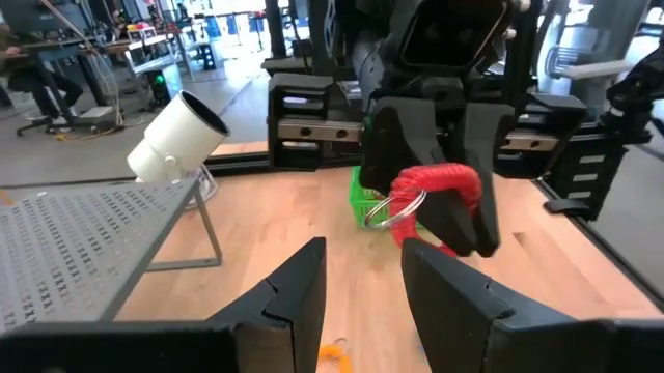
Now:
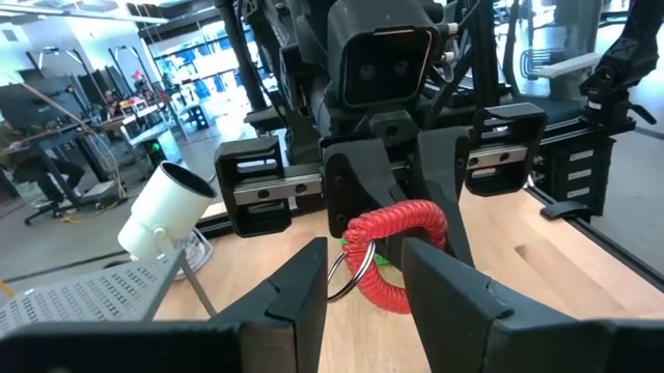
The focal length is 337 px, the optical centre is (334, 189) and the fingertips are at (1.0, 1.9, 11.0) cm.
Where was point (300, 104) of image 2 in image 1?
[338, 53]
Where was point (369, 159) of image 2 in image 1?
[417, 118]
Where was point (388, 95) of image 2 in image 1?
[445, 60]
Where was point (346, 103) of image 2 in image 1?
[402, 59]
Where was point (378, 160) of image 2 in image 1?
[425, 120]
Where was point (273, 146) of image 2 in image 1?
[326, 87]
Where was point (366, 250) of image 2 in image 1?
[415, 198]
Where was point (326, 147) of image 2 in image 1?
[377, 99]
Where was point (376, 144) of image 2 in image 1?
[427, 105]
